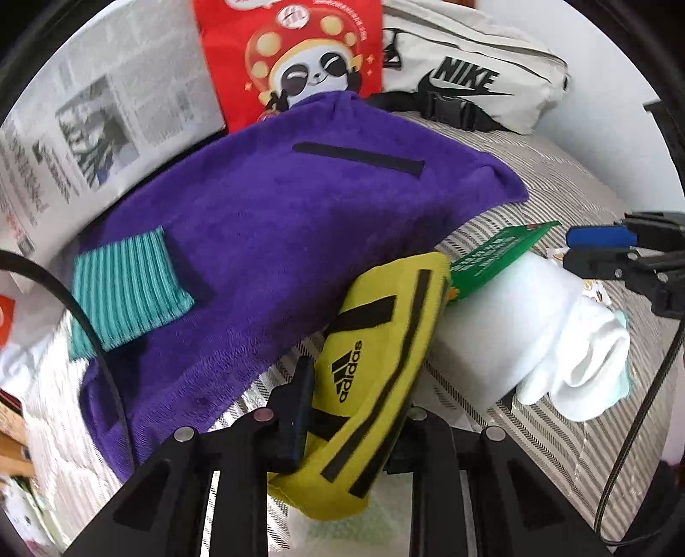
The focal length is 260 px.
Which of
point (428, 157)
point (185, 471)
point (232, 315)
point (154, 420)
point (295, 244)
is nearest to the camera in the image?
point (185, 471)

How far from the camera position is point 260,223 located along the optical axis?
7.48 inches

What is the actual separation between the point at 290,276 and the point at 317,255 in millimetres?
23

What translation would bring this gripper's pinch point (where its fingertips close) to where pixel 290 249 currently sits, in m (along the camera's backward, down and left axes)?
(-0.045, -0.068, 0.033)

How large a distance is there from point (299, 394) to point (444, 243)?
0.146m

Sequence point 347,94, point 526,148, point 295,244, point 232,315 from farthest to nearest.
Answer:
point 526,148, point 347,94, point 295,244, point 232,315

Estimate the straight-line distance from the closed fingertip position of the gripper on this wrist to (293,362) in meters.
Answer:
0.027

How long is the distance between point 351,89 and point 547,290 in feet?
1.071

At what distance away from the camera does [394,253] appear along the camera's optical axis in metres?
0.141

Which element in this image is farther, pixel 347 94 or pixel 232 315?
pixel 347 94

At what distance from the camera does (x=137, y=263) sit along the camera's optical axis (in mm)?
149

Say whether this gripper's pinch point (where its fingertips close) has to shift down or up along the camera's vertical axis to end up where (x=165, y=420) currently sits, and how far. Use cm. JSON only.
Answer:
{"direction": "down", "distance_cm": 2.7}

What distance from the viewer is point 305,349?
143 millimetres

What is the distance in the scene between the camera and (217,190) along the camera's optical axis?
0.709 ft

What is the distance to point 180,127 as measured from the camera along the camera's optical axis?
0.605 ft

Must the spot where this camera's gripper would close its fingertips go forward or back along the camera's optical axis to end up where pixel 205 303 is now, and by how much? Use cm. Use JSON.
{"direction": "forward", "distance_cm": 2.9}

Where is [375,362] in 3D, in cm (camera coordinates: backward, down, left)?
(-8.5, 2.1, -1.2)

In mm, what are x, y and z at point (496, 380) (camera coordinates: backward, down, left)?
(-96, 36, -69)

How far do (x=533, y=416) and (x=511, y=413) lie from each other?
0.018 m

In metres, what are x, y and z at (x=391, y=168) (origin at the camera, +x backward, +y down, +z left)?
(-0.216, -0.118, -0.048)

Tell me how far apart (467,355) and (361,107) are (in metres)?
0.273

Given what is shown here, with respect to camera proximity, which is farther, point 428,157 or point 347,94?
point 347,94

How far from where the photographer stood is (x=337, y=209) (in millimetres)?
192

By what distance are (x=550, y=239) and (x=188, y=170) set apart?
348 mm

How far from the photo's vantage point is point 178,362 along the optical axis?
139mm

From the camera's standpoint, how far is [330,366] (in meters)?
0.105

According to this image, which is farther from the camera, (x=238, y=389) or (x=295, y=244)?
(x=295, y=244)
